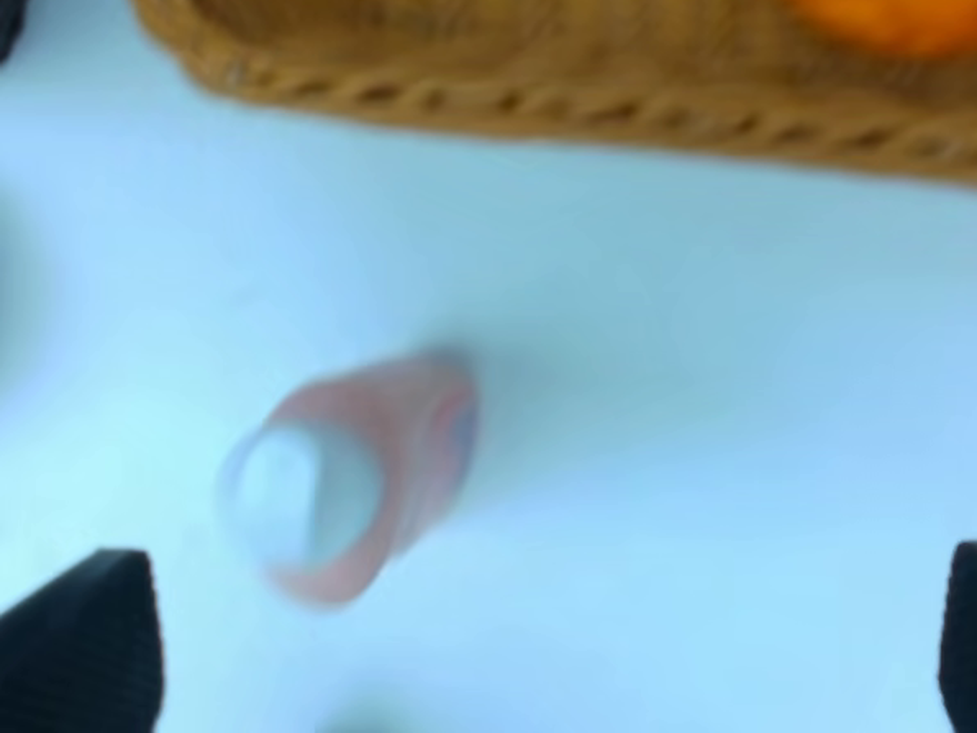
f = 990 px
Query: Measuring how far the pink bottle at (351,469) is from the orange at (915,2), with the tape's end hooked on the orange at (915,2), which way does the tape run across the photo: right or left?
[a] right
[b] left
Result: b
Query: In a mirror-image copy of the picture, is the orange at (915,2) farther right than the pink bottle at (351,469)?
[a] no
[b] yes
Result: a
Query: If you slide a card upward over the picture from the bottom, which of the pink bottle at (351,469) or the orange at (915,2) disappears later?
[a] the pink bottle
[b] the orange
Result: b
